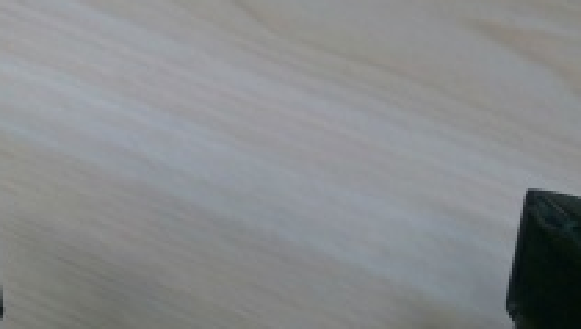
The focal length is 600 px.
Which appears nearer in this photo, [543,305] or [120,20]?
[543,305]

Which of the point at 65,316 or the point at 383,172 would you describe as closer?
the point at 65,316

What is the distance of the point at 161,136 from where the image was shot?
0.422 ft

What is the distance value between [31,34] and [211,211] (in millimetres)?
65

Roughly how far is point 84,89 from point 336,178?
6.0 cm

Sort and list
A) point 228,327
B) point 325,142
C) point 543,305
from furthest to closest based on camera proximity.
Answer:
point 325,142 > point 228,327 > point 543,305

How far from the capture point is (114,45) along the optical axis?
5.48 inches

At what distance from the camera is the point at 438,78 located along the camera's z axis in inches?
5.64

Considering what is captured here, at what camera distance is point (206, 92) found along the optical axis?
0.444 feet

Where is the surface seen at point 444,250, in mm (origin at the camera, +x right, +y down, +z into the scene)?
(29, 17, 122)

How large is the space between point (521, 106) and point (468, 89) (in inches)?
0.46

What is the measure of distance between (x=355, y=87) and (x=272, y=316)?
56 mm

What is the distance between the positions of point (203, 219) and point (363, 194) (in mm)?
33

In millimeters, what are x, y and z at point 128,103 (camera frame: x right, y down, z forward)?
(-36, -14, 132)

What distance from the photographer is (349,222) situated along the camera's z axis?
0.404 ft

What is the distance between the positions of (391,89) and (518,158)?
0.03 meters

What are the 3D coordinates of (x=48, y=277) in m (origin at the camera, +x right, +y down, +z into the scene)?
(-0.047, 0.022, 0.111)

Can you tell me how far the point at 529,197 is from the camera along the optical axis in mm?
91

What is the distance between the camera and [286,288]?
0.12 meters

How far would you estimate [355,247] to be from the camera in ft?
0.40

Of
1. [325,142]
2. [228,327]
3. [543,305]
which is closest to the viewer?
[543,305]

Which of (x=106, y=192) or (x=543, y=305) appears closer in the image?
(x=543, y=305)

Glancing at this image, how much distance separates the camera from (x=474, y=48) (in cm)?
14.8
